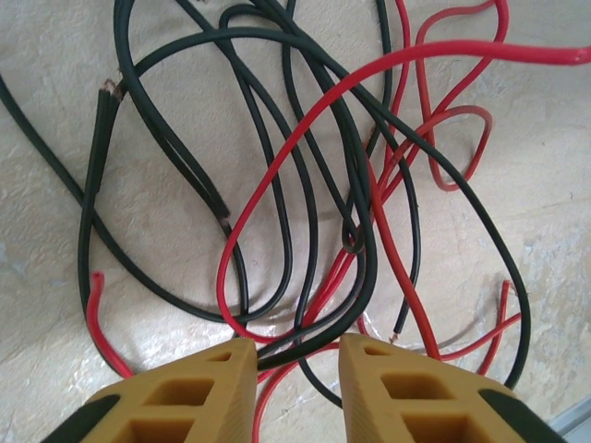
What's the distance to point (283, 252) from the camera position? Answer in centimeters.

15.0 centimeters

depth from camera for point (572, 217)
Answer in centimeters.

23.0 centimeters

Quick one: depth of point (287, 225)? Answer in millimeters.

146 millimeters

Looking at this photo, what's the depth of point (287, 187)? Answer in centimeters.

14.8 centimeters

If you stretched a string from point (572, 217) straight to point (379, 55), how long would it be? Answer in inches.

6.8 inches

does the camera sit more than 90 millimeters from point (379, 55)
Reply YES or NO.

YES

